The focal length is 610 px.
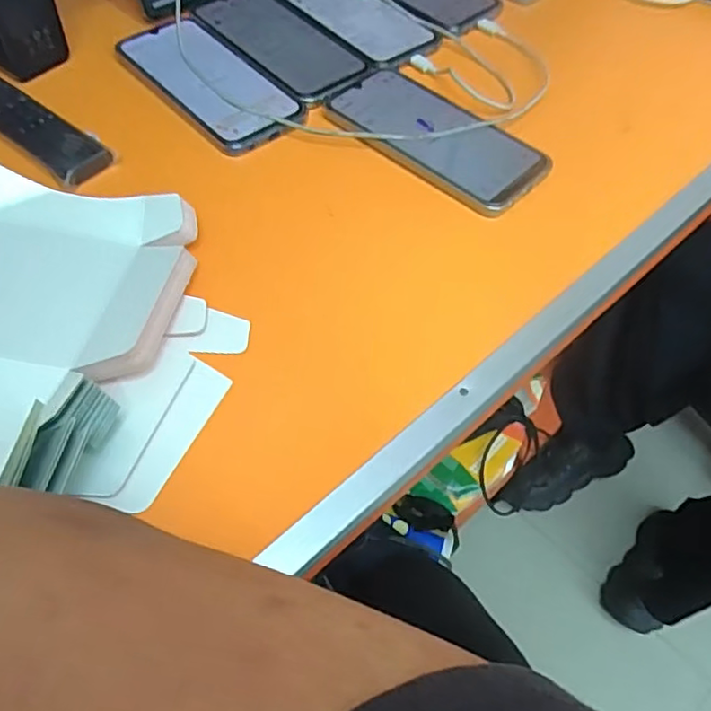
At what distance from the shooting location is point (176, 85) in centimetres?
49.9

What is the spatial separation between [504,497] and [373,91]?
84.4 centimetres

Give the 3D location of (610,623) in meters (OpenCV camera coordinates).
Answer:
(0.455, 0.480, 1.088)

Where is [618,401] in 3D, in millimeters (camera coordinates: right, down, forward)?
(464, 84, 1110)

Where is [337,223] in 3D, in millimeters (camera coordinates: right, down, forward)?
(-13, -91, 432)

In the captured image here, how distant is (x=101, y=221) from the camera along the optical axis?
0.39m

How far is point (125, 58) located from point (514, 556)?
97.8cm

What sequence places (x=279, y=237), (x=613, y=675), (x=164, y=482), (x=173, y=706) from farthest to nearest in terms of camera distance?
(x=613, y=675), (x=279, y=237), (x=164, y=482), (x=173, y=706)

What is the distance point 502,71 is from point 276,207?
26.3cm

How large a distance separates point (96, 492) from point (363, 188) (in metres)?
0.28

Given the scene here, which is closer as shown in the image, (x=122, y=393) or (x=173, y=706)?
(x=173, y=706)

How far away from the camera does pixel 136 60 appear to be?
1.686 feet

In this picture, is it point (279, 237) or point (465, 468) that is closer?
point (279, 237)

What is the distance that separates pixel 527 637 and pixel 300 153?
3.094 ft

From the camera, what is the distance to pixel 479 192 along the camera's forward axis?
0.45 meters

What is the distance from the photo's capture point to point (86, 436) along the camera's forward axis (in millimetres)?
289

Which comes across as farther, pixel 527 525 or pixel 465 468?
pixel 527 525

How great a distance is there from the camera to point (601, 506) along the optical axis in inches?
47.42

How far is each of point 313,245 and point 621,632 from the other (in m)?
1.01

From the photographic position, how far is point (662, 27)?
61.0 cm

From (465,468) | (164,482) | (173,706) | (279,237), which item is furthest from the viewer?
(465,468)

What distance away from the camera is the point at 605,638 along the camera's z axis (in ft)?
3.54

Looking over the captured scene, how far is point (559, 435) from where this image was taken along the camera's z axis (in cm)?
115.5
